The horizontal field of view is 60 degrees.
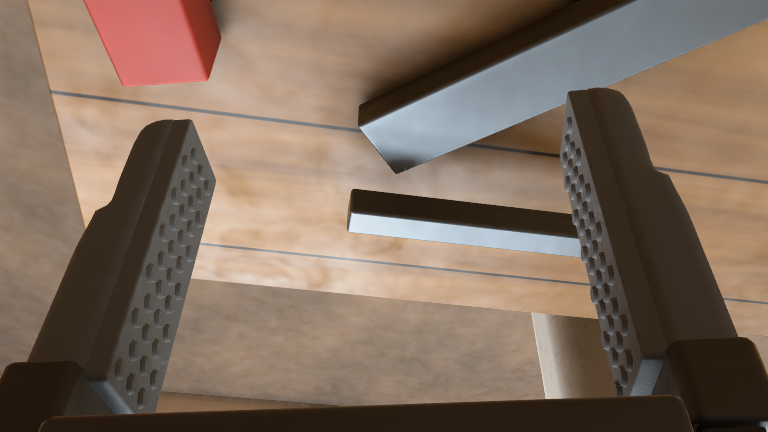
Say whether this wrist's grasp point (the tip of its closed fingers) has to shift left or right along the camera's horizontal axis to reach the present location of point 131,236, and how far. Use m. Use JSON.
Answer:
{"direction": "left", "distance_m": 0.039}

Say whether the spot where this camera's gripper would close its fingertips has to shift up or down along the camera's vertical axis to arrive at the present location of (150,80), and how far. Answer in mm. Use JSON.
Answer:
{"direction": "up", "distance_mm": 45}

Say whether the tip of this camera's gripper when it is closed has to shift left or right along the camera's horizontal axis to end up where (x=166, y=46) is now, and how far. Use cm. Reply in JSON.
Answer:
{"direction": "left", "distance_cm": 9.1}

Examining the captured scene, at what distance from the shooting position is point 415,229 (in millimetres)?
359

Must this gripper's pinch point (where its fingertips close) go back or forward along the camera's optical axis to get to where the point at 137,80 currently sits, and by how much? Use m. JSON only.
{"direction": "forward", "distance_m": 0.166}

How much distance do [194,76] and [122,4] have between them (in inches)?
1.61

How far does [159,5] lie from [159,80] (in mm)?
37

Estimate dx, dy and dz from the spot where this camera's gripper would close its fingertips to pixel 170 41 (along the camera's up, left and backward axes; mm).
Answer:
(58, 89, -151)

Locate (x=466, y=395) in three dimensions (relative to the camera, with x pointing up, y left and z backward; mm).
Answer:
(-587, -270, -2193)

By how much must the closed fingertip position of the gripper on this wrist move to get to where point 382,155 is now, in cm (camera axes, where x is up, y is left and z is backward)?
(1.6, 0.0, -22.1)

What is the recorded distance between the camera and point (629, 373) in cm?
9.0

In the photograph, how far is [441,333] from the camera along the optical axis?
1.924 m

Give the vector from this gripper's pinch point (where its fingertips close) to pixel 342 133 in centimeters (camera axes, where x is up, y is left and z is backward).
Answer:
(3.0, 2.2, -23.3)

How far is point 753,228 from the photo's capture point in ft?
1.367

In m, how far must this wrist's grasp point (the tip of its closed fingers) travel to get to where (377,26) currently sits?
0.199

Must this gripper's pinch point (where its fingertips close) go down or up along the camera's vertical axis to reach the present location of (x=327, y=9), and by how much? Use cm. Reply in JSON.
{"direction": "up", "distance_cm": 8.0}

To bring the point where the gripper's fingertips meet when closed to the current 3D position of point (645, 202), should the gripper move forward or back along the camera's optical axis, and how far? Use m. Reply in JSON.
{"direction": "back", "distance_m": 0.031}

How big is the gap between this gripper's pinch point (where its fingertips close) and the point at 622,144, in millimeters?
45

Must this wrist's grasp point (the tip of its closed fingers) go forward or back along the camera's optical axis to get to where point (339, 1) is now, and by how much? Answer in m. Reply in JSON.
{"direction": "forward", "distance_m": 0.176}

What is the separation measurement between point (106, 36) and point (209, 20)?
45 millimetres
